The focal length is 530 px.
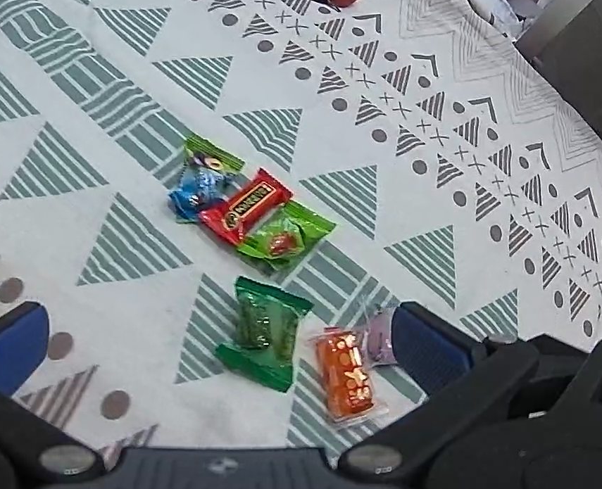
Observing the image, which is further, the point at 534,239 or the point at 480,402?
the point at 534,239

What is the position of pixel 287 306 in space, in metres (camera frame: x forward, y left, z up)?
(0.317, 0.008, -0.038)

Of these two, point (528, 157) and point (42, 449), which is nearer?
point (42, 449)

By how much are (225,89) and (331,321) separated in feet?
0.721

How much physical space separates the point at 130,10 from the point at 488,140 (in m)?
0.390

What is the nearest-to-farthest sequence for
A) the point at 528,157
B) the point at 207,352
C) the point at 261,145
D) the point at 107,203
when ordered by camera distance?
the point at 207,352
the point at 107,203
the point at 261,145
the point at 528,157

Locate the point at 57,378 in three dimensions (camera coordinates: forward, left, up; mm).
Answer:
(264, 132, -79)

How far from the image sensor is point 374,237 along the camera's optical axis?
0.404 meters

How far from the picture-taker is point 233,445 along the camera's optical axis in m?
0.283

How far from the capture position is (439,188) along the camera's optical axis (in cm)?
46.3

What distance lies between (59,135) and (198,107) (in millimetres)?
117

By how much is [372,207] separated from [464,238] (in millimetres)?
90

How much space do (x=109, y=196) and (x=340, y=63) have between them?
0.930 feet

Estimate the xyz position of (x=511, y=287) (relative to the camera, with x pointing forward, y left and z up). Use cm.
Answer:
(43.6, -18.6, -4.1)

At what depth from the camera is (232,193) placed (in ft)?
1.253

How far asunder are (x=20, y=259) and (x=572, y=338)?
0.463 metres

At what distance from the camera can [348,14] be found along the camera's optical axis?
1.882 ft

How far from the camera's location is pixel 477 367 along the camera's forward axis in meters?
0.090

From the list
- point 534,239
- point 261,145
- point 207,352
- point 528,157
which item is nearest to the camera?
point 207,352

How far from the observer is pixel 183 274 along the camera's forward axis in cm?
33.4

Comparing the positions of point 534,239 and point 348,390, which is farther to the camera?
point 534,239

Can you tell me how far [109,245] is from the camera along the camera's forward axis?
0.325 m

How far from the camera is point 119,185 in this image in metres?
0.351
